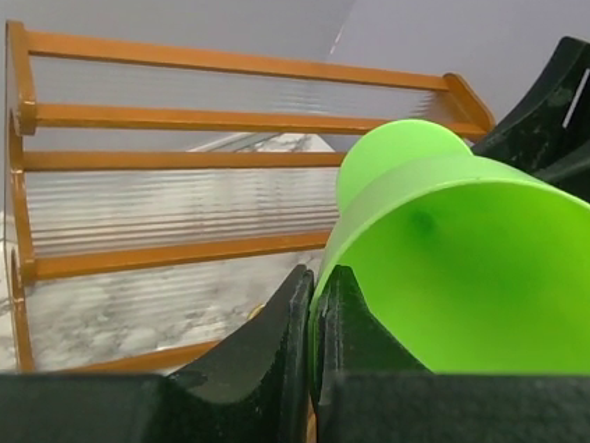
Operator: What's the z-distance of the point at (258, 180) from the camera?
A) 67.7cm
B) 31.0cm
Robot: A
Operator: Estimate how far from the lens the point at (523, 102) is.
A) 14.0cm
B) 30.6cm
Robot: B
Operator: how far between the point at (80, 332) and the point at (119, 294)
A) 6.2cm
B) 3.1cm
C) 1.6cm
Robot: A
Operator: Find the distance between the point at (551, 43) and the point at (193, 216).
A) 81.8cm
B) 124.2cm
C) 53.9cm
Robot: C
